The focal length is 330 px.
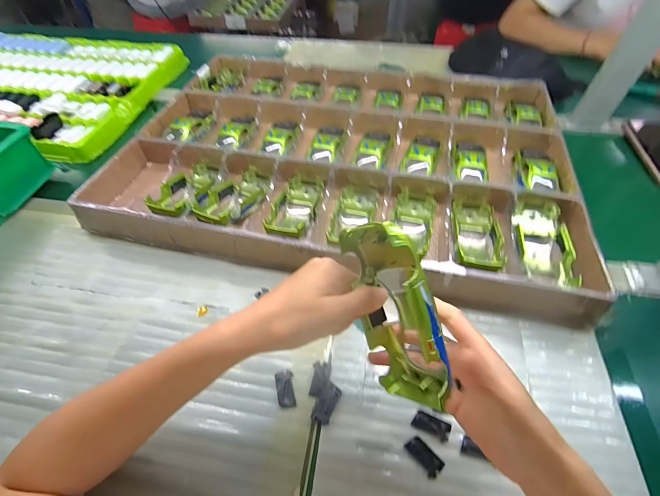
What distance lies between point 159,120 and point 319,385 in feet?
1.653

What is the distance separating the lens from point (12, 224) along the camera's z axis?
472 millimetres

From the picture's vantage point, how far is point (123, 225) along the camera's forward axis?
41.5 centimetres

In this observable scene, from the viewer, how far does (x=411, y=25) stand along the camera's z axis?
1923 mm

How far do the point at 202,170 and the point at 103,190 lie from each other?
13.9 cm

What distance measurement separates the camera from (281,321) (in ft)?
0.696

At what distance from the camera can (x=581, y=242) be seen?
0.382 metres

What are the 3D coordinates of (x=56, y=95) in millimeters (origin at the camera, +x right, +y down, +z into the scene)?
(-548, -305, 650)

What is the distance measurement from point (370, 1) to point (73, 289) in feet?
7.670

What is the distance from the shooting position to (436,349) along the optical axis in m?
0.207

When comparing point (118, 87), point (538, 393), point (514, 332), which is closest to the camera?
point (538, 393)

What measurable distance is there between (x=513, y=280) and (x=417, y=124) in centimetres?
31.0

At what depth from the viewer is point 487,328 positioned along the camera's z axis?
356 millimetres

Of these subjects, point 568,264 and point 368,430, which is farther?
point 568,264

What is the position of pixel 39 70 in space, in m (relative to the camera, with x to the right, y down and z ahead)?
(-0.634, -0.387, 0.710)

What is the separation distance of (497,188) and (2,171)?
671 mm

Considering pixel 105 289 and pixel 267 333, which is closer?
pixel 267 333

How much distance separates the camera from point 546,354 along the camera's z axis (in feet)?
1.103

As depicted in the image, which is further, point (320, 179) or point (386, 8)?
point (386, 8)

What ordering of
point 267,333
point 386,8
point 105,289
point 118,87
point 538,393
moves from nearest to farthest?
point 267,333 < point 538,393 < point 105,289 < point 118,87 < point 386,8

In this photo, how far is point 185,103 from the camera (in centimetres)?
59.1

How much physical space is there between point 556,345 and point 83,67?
1.007m

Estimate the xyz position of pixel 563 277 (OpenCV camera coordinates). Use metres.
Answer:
(0.267, 0.034, 0.372)
